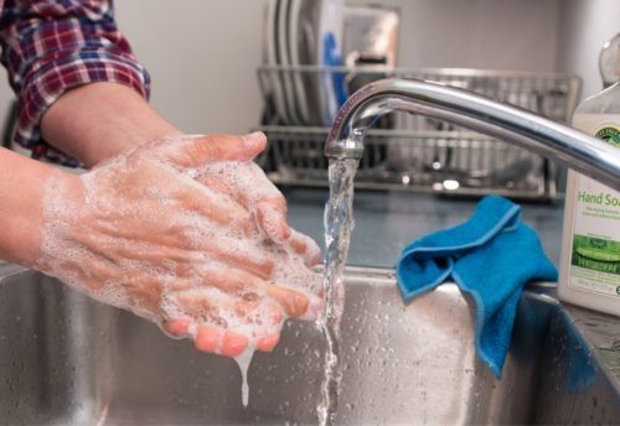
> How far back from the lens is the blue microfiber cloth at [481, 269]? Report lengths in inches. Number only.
35.5
